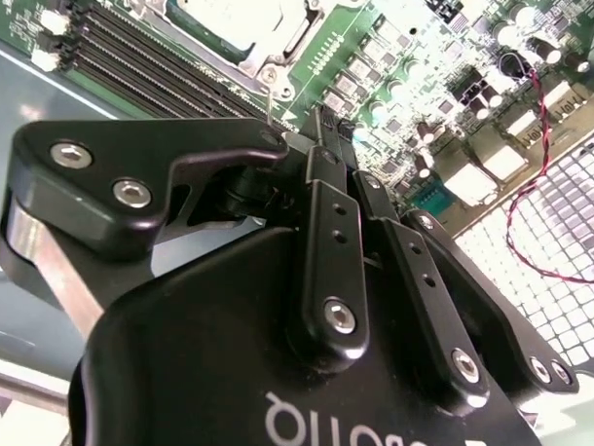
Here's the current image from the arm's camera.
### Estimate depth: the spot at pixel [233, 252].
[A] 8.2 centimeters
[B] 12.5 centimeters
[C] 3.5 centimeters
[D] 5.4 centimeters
A

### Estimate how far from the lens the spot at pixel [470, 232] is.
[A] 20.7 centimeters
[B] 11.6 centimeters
A

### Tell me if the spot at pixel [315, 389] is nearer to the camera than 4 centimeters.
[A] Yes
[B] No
B

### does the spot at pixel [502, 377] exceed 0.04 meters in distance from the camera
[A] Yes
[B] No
A

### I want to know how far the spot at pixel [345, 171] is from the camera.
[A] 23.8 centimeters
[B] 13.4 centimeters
B

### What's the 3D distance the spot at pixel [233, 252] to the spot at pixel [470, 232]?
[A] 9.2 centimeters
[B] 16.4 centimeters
B

